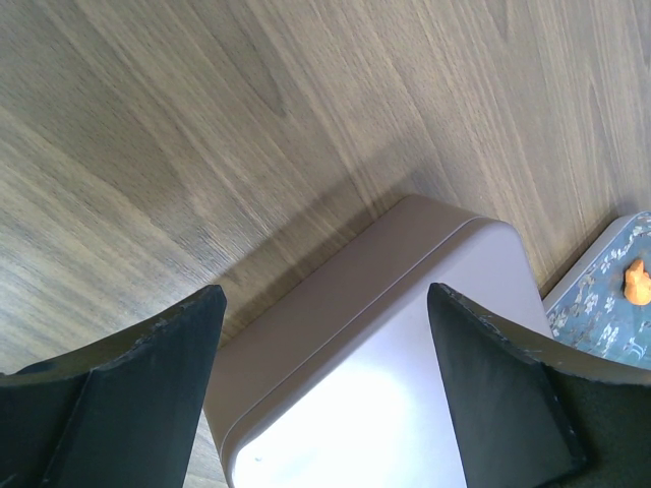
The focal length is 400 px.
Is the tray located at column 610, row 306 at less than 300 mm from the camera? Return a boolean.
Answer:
False
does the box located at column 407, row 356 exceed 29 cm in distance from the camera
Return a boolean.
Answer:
False
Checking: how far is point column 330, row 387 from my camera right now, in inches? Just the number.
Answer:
6.7
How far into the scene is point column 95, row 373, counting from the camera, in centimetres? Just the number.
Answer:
7.2
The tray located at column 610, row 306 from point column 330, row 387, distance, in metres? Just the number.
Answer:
0.405
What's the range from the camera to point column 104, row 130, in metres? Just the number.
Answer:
0.158
